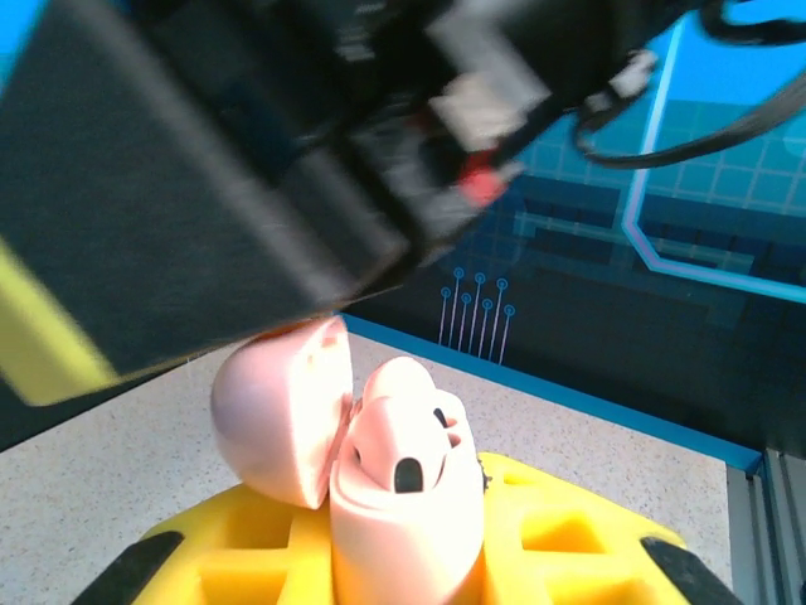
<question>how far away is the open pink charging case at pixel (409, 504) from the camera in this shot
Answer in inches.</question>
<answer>The depth is 2.3 in.</answer>
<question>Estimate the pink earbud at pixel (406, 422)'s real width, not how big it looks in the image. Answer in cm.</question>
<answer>Just about 1.2 cm.</answer>
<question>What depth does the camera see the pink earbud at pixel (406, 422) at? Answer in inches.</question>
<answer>Around 2.4 in.</answer>
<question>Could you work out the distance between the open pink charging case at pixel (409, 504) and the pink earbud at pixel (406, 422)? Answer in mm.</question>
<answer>I get 10 mm.</answer>
